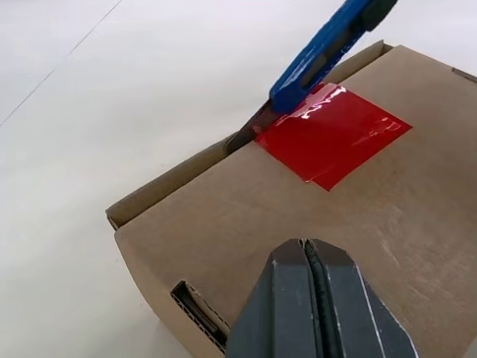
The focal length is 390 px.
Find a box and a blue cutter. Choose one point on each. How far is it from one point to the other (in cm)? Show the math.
Box: pixel (443, 216), depth ≈ 11.8 cm
Blue cutter: pixel (362, 12), depth ≈ 13.1 cm
Difference in the image plane ≈ 7.3 cm
Depth difference = 13.1 - 11.8 = 1.3 cm
Straight-line distance = sqrt(difference in the image plane^2 + depth difference^2) = sqrt(7.3^2 + 1.3^2) = 7.4 cm
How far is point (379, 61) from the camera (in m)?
0.168
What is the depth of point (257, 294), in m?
0.075
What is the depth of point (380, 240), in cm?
11.3
